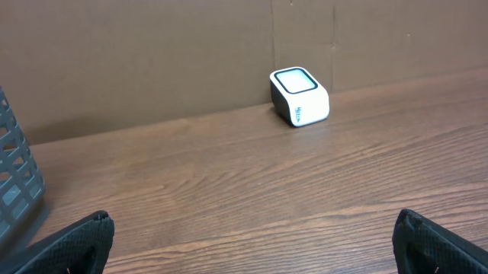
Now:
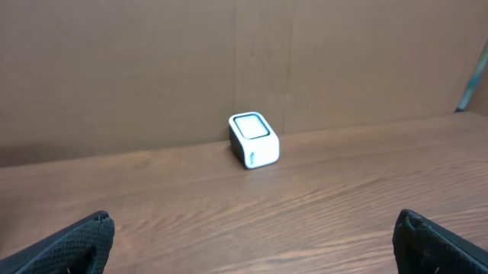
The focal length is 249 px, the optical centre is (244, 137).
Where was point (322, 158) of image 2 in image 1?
[382, 112]
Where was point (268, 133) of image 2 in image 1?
[315, 86]
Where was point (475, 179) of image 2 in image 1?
out of view
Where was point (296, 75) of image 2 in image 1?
[345, 20]
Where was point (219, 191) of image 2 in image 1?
[264, 149]
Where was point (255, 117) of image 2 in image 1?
[299, 71]
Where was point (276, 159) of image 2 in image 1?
[326, 115]
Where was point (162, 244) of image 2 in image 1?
[205, 201]
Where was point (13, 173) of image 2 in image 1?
[66, 144]
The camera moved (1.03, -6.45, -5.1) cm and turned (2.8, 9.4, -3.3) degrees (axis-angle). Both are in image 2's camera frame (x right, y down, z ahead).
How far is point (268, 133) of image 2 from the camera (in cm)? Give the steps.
Same point in image 1: (315, 86)
Lens distortion: small
Without the rotation = (315, 86) rotated by (-2.8, -9.4, 3.3) degrees = (274, 103)
Disparity in y = 103 - 133 = -30 px
Pixels from centre = 103 - 137 = -34 px
Depth = (focal length * move down - pixels from centre * move ahead) / disparity = (249 * (-6.45) - (-34) * (-5.1)) / (-30) = (-1606.05 - 173.4) / (-30) = -1779.45 / (-30) = 59.3 cm
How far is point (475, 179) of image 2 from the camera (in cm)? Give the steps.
Same point in image 1: out of view, so can't triangulate
Estimated depth ≈ 54.0 cm
